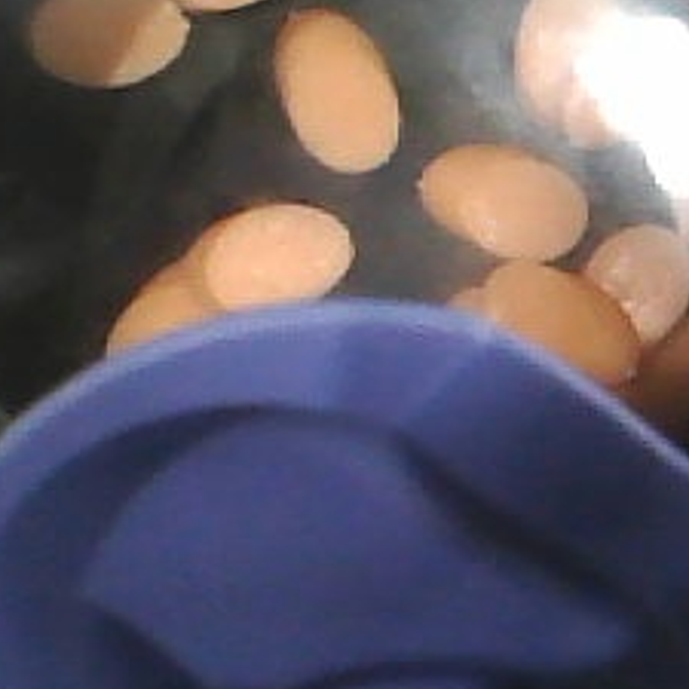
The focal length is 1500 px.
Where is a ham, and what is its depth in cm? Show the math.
Pixel: (335, 84)
Edges: (316, 10), (357, 174)
Apparent size = sqrt((357 - 316)^2 + (174 - 10)^2) = 169 px
True size: about 2.7 cm
Depth = focal length * true size / apparent size = 1500 * 2.7 / 169 = 24.0 cm
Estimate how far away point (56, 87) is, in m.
0.229
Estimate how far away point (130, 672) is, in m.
0.098
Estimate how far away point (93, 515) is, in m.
0.094
